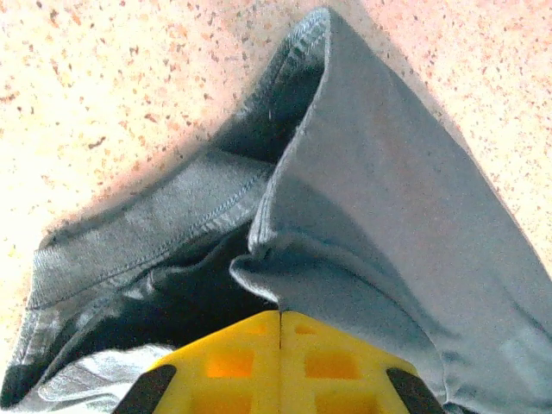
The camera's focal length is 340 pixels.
The point at 222,205 sits 14.7 centimetres from the camera.
The point at 530,178 sits 23.6 centimetres from the camera.
Out of the point at 41,28 and the point at 242,346, closest to the camera is the point at 242,346.
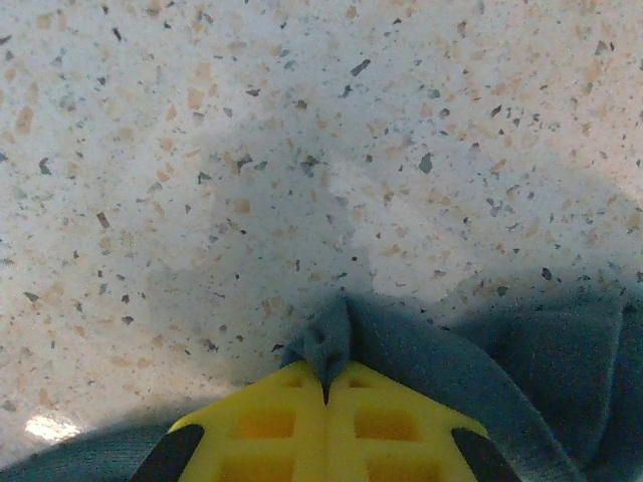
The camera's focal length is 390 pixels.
The point at 349,190 sits 9.0 centimetres from the camera.
The point at 323,192 sits 8.9 centimetres from the camera.
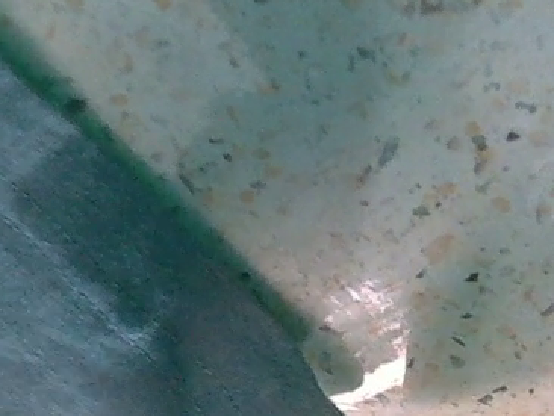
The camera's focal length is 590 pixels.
The point at 179,395 sits 10.4 centimetres from the camera.
The point at 510,117 sits 7.9 centimetres from the camera.
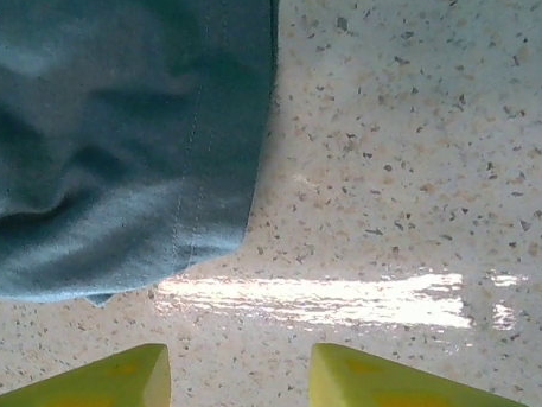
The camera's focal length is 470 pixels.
The point at 180,58 sits 15.5 centimetres from the camera.
The point at 217,316 sits 18.9 centimetres from the camera.
